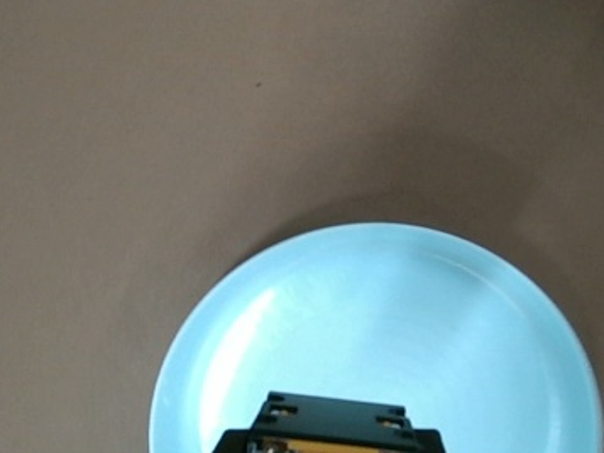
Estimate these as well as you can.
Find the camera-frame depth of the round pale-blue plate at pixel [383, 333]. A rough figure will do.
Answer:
Roughly 27 centimetres from the viewpoint.
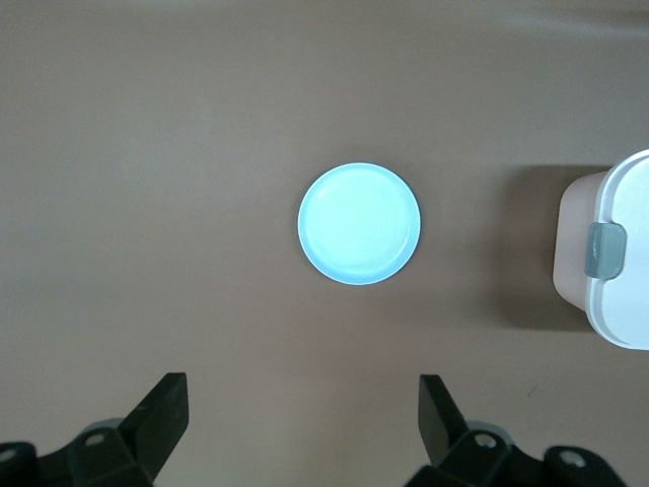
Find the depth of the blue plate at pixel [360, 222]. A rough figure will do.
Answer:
Roughly 61 centimetres from the viewpoint.
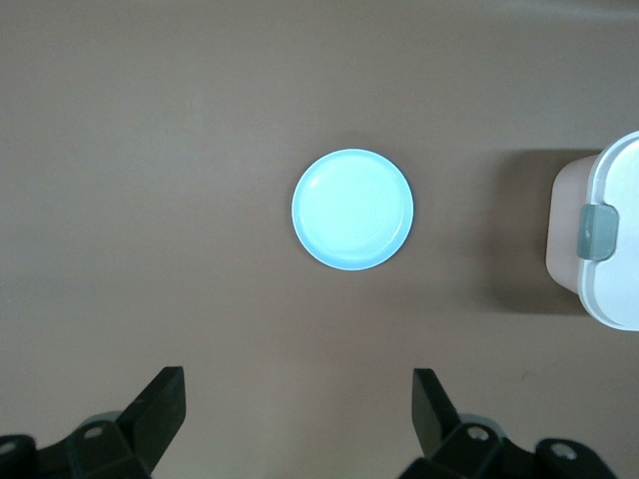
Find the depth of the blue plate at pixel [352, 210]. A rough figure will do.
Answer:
Roughly 60 centimetres from the viewpoint.
